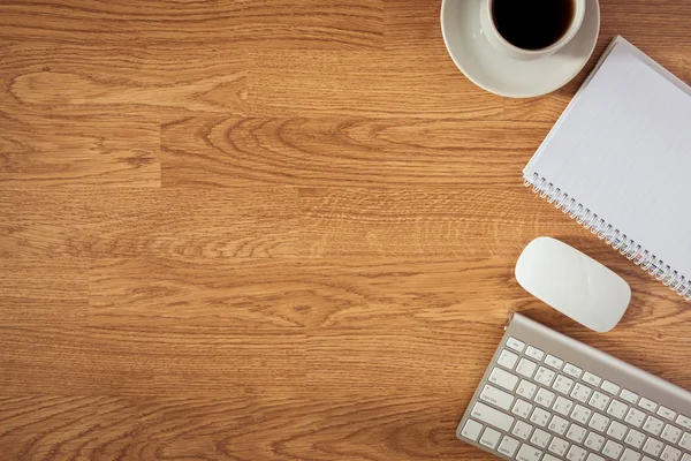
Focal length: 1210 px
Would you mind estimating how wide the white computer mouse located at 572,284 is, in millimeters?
57 millimeters
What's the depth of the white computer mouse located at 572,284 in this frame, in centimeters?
112.6 centimeters
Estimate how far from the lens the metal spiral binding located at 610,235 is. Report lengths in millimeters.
1120 millimeters
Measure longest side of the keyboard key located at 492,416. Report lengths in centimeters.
4.1 centimeters
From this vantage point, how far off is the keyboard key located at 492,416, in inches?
45.2 inches
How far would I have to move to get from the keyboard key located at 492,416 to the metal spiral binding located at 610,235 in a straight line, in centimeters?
20.5 centimeters
